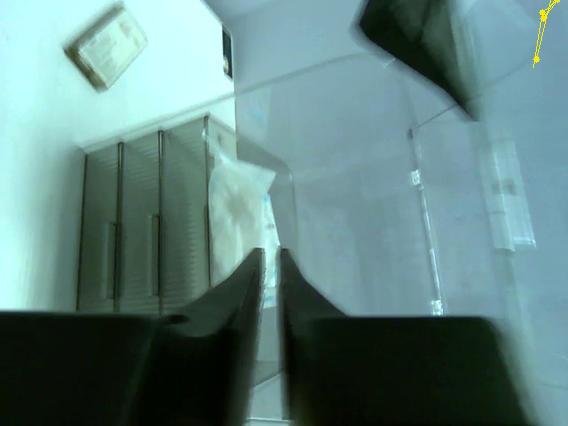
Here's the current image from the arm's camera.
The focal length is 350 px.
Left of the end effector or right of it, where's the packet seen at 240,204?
left
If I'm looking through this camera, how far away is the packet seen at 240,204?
29.6 cm
